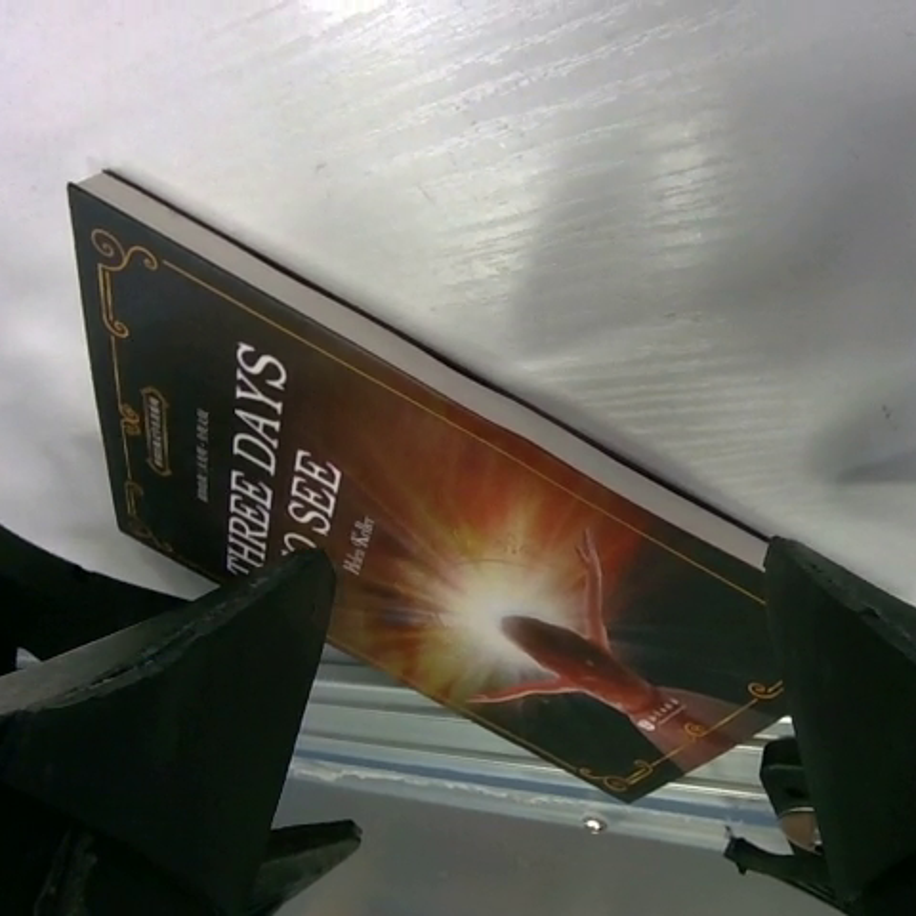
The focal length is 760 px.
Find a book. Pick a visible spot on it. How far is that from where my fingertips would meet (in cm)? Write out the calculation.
Where the fingertips would meet: pixel (545, 561), depth ≈ 14.9 cm
Book: pixel (558, 596), depth ≈ 20.0 cm
Ahead = object depth − fingertip depth = 20.0 − 14.9 = 5.1 cm
Right of the fingertips ≈ 0.2 cm
Down from the fingertips ≈ 1.6 cm
Total distance = √(ahead² + right² + down²) = √(5.1² + 0.2² + 1.6²) = 5.3 cm
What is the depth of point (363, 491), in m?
0.198
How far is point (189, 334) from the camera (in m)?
0.180
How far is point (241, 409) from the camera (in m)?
0.193
